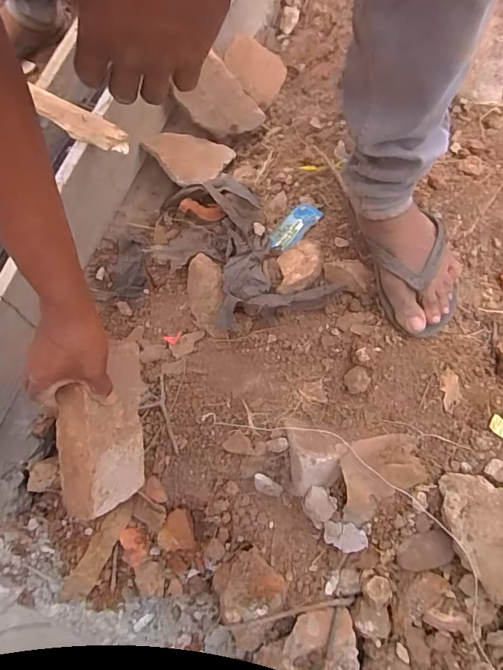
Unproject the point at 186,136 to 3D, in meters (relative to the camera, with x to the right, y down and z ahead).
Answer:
(-0.114, -0.346, 0.775)

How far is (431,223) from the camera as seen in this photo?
571mm

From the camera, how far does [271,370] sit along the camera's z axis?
600 mm

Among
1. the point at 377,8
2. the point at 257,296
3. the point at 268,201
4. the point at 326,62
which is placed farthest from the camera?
the point at 326,62

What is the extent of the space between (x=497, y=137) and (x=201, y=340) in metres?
0.534

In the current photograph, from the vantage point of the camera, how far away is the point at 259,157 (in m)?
0.779

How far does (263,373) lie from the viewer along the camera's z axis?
1.978 feet

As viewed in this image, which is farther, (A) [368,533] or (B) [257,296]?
(B) [257,296]

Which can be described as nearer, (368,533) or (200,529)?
(368,533)

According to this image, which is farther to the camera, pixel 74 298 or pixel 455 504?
pixel 455 504

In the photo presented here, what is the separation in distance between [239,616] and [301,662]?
8.1 cm

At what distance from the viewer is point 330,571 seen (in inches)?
21.28

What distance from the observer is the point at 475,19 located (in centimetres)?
35.1

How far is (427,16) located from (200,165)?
0.454m

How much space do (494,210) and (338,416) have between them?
0.367 m

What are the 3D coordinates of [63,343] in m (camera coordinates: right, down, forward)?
(-0.173, 0.008, 0.408)

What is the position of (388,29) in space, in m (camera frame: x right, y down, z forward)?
(0.116, -0.259, 0.377)

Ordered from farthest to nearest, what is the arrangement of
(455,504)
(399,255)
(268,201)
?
(268,201) > (399,255) > (455,504)

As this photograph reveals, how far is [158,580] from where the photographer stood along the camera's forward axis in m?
0.592

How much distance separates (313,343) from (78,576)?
442 mm

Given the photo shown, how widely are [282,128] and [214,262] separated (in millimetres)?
312

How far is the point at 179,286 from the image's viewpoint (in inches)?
27.51

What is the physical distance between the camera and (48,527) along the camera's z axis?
2.123 feet
